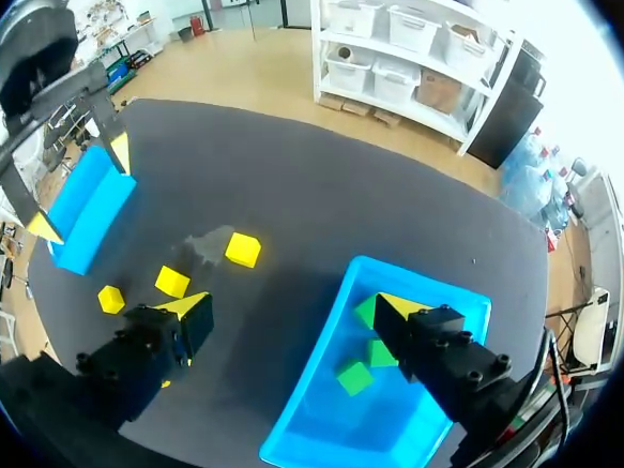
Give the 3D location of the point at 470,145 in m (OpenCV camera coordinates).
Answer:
(1.080, -0.571, 1.164)

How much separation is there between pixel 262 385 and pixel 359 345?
12.1 cm

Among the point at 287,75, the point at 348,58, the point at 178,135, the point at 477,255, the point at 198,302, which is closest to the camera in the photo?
the point at 198,302

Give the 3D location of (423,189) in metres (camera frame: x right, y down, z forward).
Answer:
(0.171, -0.066, 0.312)

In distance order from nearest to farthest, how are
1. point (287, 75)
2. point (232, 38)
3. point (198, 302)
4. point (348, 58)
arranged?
point (198, 302) → point (348, 58) → point (287, 75) → point (232, 38)

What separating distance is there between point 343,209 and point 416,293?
0.14 metres

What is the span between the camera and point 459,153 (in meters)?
1.21

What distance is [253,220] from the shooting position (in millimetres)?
297

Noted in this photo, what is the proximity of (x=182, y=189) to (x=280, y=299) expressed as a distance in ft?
0.77

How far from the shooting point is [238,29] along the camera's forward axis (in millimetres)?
2264

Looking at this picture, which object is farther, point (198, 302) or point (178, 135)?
point (178, 135)

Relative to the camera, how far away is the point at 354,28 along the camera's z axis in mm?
829

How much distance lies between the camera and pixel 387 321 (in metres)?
0.09

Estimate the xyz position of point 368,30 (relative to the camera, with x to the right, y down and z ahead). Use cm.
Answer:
(32.5, -108.0, 81.6)

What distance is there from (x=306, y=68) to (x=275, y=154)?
187.3 centimetres

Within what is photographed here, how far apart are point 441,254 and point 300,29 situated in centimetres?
333.9

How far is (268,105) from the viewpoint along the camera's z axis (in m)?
1.42

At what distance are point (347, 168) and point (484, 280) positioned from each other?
27.0 centimetres

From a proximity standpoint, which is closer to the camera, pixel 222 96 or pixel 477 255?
pixel 477 255

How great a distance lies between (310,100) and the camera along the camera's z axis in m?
1.43

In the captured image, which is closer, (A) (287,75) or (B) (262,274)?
(B) (262,274)

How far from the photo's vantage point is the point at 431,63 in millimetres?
816

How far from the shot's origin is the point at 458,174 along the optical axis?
1160 mm
